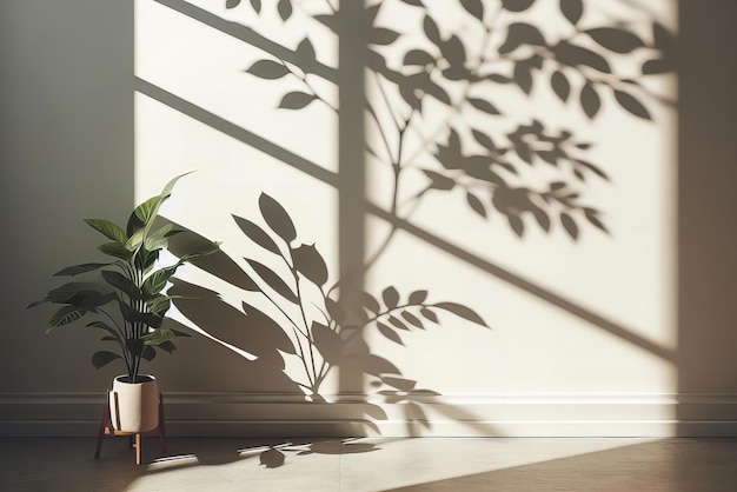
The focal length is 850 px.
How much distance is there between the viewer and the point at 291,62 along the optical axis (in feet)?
11.3

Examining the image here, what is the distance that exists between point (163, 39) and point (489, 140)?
1393 mm

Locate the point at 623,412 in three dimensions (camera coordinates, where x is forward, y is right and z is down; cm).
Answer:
(354, 107, 70)

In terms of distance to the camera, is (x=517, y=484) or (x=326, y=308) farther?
(x=326, y=308)

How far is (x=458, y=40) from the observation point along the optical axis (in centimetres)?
346

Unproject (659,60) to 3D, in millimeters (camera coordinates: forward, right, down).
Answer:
(3465, 1193, -759)

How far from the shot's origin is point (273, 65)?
345cm

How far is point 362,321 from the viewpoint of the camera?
353cm

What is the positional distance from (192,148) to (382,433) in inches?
55.9

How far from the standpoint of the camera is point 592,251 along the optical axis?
3521 millimetres

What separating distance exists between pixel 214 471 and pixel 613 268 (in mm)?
1796

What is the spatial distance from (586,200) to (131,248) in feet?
6.03

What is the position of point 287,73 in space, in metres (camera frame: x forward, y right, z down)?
(3.45, -0.33, -0.70)

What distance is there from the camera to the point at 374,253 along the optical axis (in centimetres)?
351

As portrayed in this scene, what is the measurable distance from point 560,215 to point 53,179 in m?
2.10

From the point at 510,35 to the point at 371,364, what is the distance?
1472mm

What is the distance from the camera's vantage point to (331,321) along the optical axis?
3.54m

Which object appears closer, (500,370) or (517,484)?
(517,484)

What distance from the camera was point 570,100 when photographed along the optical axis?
3477 millimetres

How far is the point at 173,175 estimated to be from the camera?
11.4ft
